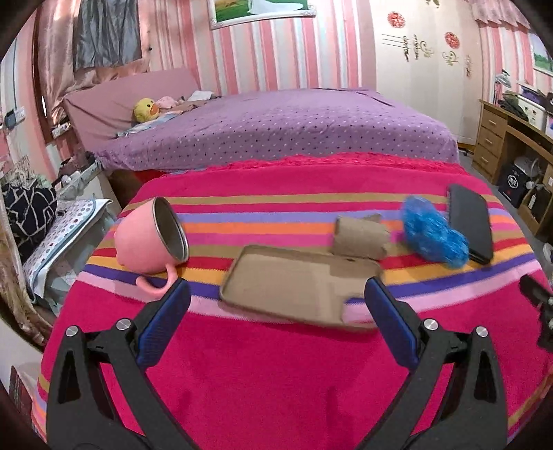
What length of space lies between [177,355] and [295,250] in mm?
154

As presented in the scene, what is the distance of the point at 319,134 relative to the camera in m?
0.823

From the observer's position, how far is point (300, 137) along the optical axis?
0.841 meters

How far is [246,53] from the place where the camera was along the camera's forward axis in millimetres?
2087

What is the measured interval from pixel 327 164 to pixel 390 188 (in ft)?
0.341

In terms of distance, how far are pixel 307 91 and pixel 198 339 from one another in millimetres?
2017

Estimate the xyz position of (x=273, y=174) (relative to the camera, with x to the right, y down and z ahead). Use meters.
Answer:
(-0.005, -0.070, 0.325)

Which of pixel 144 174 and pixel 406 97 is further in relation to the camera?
pixel 406 97

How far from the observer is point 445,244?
0.167 m

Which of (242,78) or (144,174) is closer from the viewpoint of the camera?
(144,174)

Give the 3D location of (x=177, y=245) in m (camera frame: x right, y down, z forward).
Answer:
(-0.120, 0.031, 0.237)

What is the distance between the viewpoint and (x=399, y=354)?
2.43 inches

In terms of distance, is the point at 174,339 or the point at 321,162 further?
the point at 321,162

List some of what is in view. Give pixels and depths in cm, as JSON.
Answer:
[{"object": "flattened cardboard tube", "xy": [361, 238], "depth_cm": 18.9}]

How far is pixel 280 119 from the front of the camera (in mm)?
861

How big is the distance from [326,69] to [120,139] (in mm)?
2388

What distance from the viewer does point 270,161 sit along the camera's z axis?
0.360 m

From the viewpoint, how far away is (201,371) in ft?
0.436
